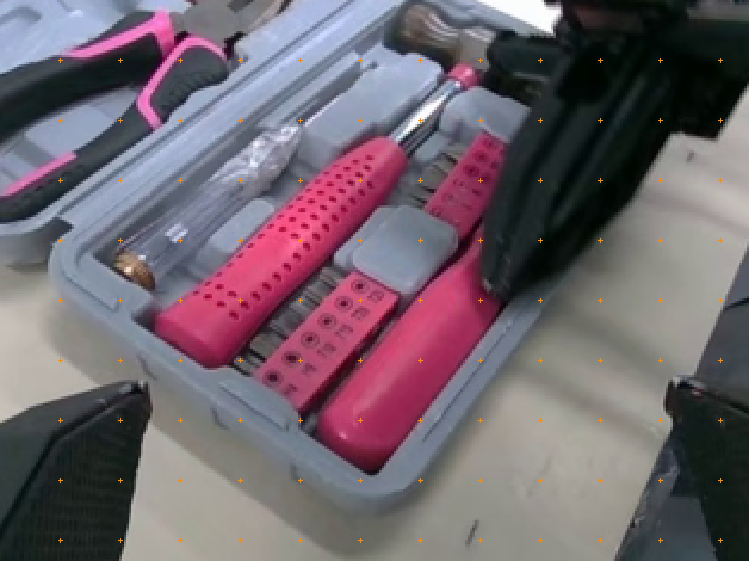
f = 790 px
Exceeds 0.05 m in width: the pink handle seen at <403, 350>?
nope
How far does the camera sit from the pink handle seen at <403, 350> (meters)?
0.203 m
